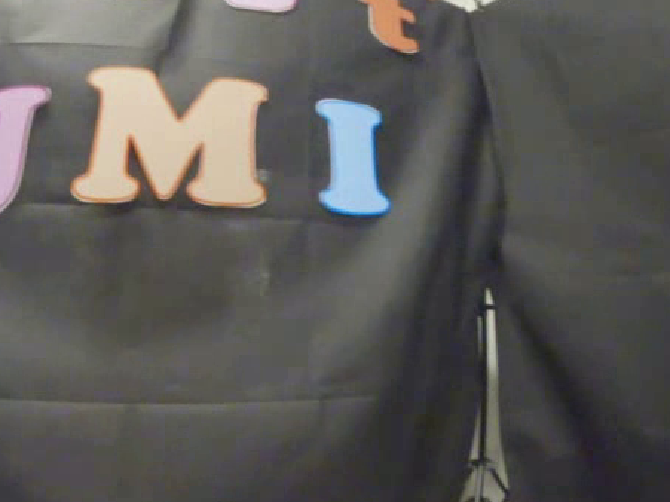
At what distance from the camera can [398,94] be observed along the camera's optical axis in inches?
43.76

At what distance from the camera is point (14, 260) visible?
24.95 inches

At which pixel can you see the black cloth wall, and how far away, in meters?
(153, 367), 0.690 meters

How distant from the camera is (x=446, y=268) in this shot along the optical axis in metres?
1.026

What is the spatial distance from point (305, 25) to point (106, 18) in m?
0.462

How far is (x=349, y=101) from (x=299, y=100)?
121 mm

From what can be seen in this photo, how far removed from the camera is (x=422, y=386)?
3.073 ft

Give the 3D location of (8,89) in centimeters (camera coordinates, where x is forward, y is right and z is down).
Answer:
(68.7, -60.2, -37.5)

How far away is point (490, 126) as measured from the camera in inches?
48.24

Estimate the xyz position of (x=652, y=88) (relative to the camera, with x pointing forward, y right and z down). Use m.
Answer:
(0.900, 0.749, -0.488)

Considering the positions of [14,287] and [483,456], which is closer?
[14,287]

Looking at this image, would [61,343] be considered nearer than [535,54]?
Yes

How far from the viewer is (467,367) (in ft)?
3.427

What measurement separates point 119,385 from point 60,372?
99 mm

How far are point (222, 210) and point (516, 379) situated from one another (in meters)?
0.795

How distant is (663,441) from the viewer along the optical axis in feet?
2.402

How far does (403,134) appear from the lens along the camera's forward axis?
3.516 feet

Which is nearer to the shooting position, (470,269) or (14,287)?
(14,287)
